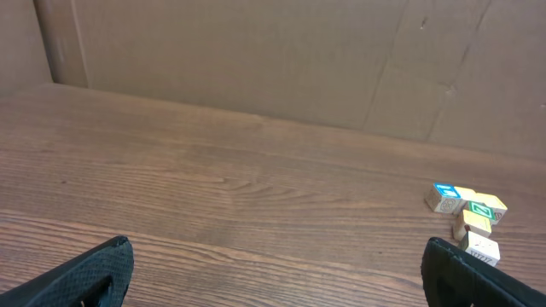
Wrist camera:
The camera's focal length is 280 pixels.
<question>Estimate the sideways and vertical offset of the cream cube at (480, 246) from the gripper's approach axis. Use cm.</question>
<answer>23.2 to the right / 15.6 down</answer>
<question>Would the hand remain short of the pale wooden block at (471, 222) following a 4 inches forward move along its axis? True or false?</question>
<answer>true</answer>
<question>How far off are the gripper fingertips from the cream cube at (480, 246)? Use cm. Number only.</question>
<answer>32.2</answer>
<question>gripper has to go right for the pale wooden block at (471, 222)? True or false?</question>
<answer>true</answer>
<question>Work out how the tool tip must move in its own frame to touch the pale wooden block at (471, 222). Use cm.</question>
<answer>24.6 to the right / 15.3 down / 19.9 forward</answer>
